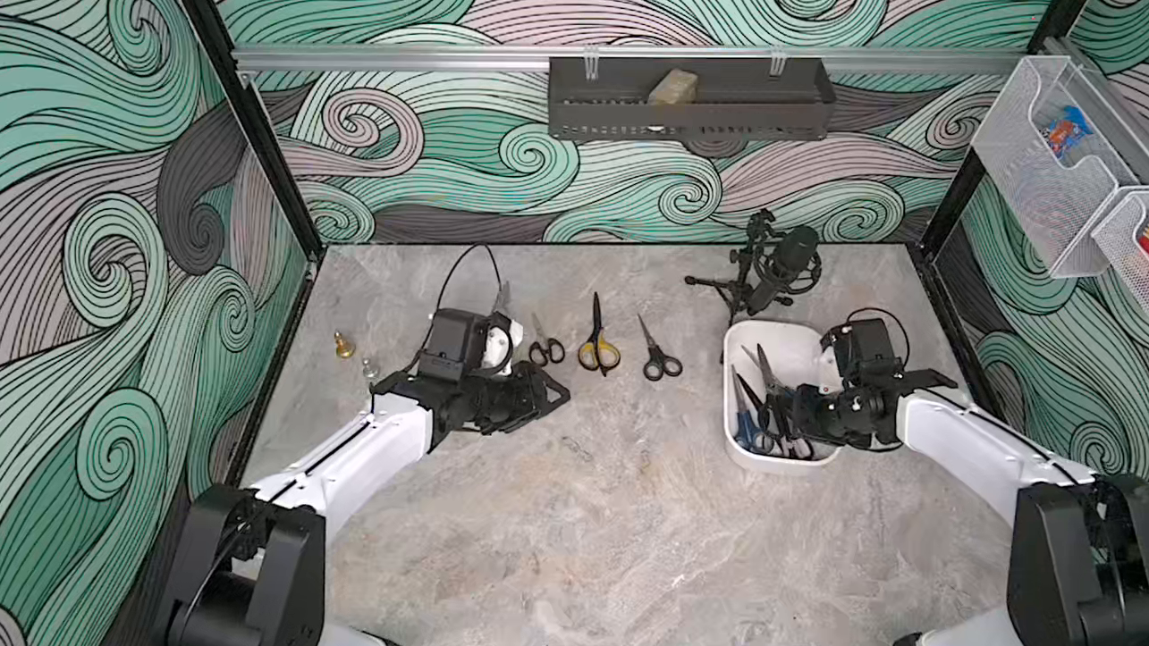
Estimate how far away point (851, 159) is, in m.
1.132
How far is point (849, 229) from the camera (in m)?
1.262
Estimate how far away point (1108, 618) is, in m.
0.441
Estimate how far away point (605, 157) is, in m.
1.130
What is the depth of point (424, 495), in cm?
92.0
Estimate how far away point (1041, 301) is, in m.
0.985
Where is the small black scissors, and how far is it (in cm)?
(542, 349), 108.7 cm
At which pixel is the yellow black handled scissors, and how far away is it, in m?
(597, 350), 1.070 m
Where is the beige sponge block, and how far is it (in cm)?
(676, 87), 93.6 cm
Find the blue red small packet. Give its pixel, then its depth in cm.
(1062, 134), 85.9 cm
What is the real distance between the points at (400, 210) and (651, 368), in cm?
54.9
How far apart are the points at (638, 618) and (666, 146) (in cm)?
74.8
